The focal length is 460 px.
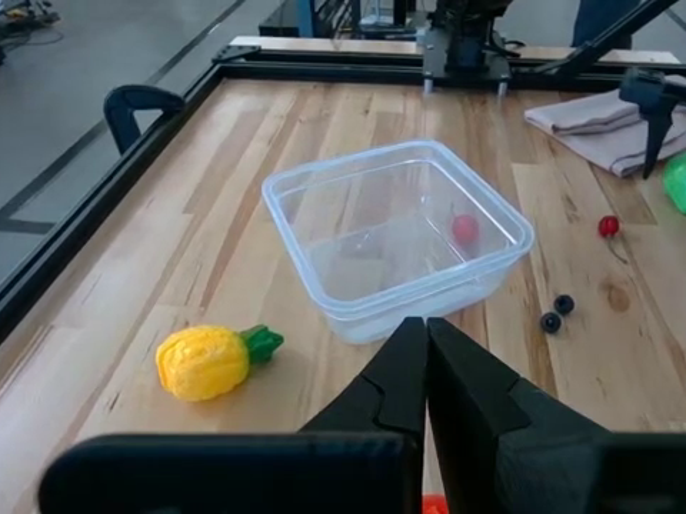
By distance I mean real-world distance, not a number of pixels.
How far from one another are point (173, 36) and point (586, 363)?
4.223 meters

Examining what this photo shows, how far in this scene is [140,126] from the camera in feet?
2.073

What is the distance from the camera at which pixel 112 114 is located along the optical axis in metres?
0.611

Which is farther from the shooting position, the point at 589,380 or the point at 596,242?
the point at 596,242

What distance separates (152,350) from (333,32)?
219.7cm

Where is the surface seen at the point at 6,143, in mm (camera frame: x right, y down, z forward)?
(-1782, -605, 2648)

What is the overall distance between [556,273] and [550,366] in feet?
0.321

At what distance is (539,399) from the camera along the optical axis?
0.064 m

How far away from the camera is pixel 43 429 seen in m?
0.313

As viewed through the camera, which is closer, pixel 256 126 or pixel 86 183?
pixel 256 126

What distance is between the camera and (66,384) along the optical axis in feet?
1.108

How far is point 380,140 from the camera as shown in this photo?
563 millimetres

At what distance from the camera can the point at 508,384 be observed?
0.226 feet

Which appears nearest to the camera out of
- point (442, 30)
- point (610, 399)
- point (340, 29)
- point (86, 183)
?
point (610, 399)

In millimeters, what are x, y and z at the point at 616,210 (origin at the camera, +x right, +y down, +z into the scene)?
(274, -47, 436)

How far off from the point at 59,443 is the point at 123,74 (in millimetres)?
3525

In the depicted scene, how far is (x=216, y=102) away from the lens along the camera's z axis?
2.184 ft
